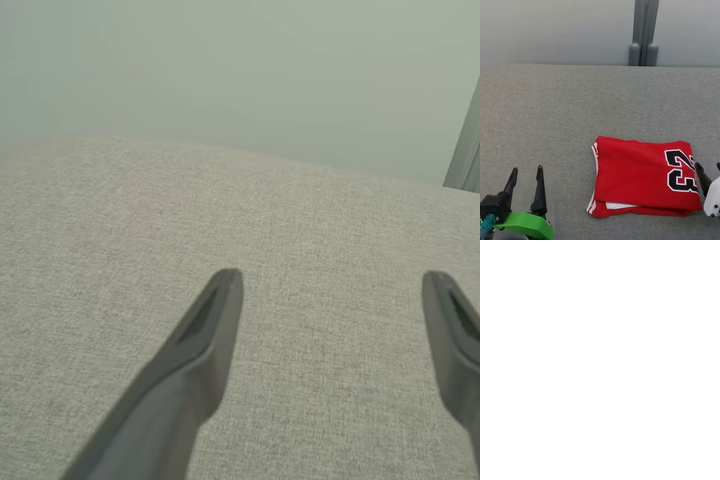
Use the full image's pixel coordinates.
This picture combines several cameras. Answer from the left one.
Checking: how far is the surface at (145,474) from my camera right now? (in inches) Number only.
2.5
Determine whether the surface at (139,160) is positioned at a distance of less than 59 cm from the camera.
yes
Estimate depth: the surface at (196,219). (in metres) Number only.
0.345
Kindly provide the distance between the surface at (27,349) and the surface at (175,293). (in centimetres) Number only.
7.9
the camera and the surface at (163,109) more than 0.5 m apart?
yes
